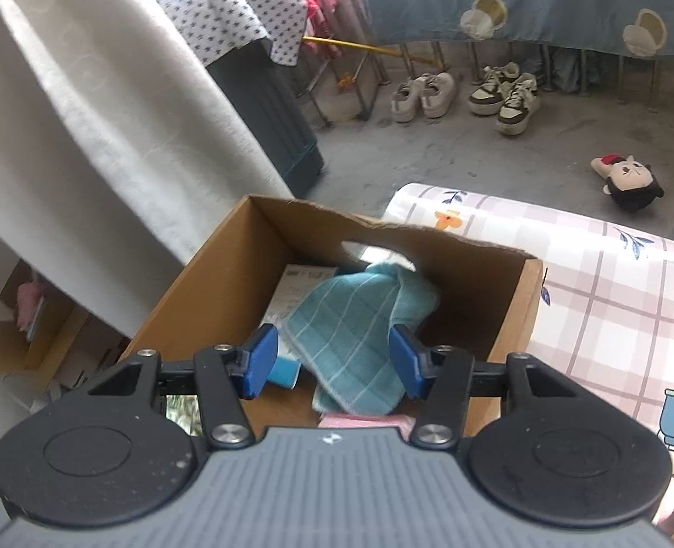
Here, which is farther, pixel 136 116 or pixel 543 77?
pixel 543 77

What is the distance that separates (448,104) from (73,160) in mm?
1238

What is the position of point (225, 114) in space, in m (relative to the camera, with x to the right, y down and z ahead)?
(-0.246, -0.348, 0.683)

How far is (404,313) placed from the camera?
0.829ft

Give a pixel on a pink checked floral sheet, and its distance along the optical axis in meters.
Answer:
[605, 302], 0.254 meters

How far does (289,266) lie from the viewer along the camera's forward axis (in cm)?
41.5

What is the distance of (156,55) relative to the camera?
0.513 m

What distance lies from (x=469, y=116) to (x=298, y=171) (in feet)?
2.161

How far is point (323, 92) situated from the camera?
1.454m

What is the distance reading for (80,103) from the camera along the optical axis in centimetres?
41.5

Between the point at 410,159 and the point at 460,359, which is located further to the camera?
the point at 410,159

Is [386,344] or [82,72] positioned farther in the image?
[82,72]

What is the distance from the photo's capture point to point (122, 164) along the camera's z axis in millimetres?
516

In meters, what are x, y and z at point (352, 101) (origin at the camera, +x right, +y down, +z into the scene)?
(0.068, -0.742, 1.371)

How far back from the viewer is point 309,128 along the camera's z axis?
1.128 metres

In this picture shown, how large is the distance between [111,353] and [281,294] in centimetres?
85.4

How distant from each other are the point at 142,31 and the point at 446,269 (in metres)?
0.679

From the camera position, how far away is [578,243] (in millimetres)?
296
